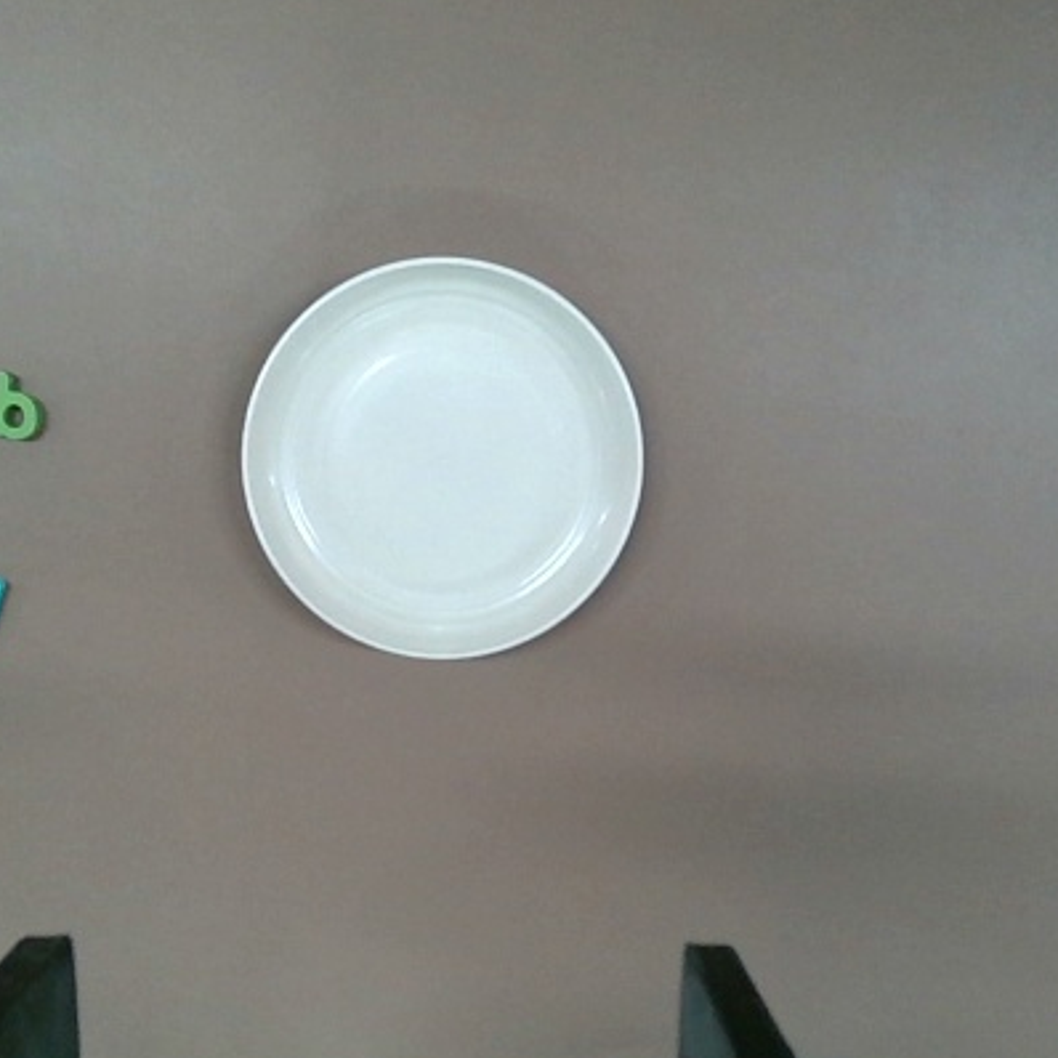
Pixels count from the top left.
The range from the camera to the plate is 526 millimetres.
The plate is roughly 198 millimetres across.
